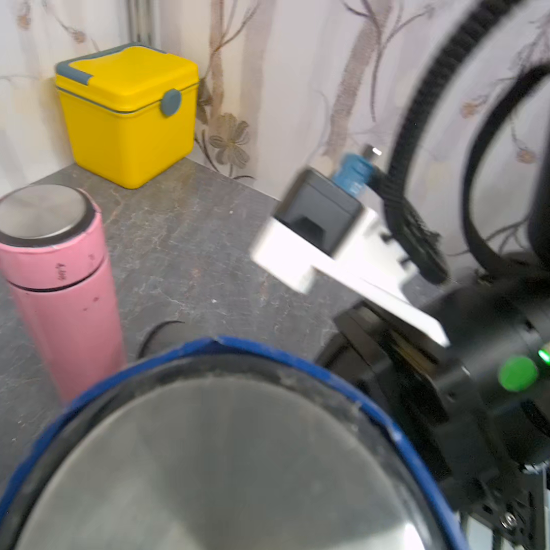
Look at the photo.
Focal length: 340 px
Query: What does the yellow box located at column 127, row 90 measure across?
Result: 237mm
Query: Distance of the yellow box located at column 127, row 90 from the lens?
Result: 510mm
